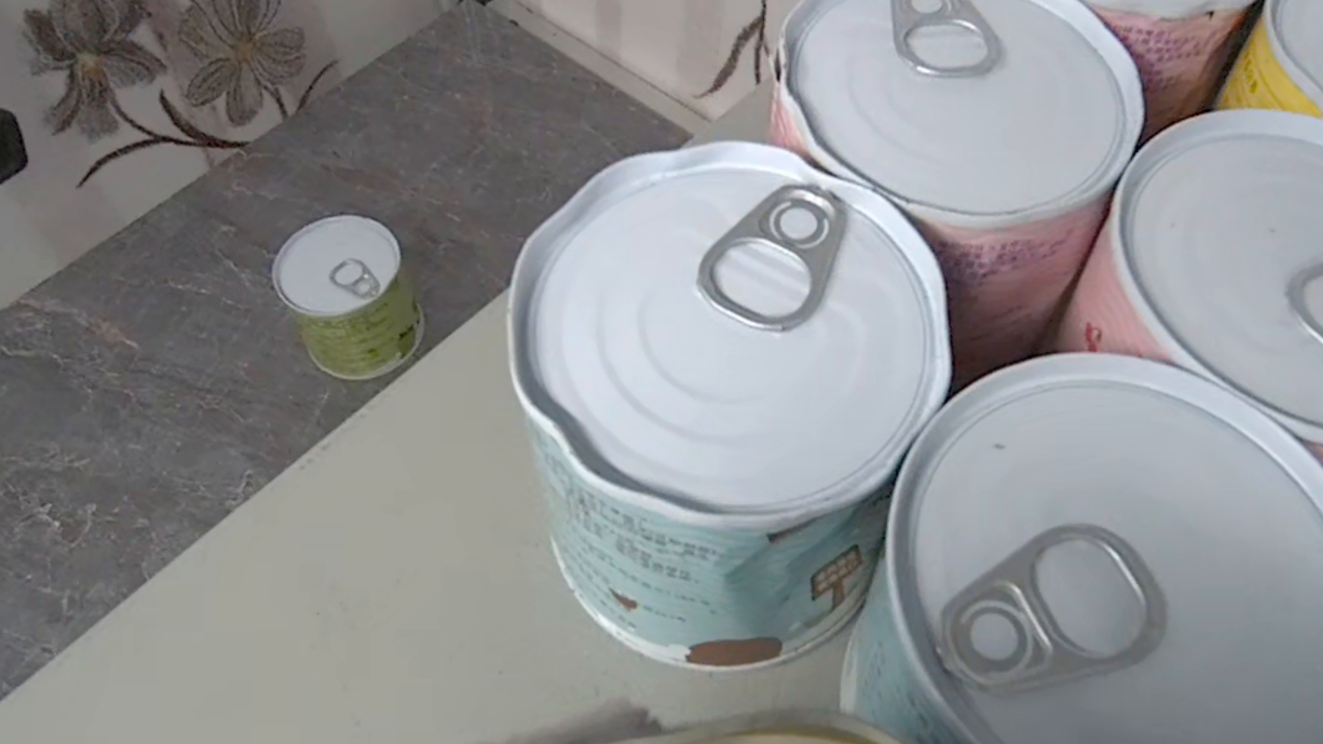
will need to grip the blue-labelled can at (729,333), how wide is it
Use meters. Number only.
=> 0.068
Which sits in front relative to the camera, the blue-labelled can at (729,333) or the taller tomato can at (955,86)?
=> blue-labelled can
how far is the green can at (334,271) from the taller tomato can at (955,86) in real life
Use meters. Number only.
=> 0.512
